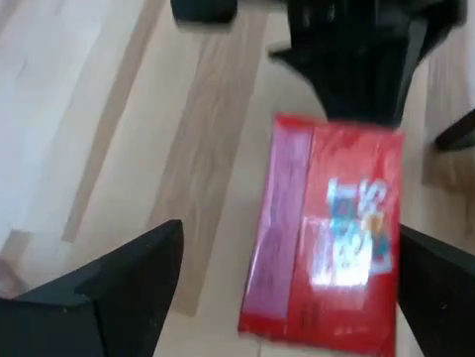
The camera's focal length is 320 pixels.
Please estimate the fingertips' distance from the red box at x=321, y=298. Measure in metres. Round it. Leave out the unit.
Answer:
0.03
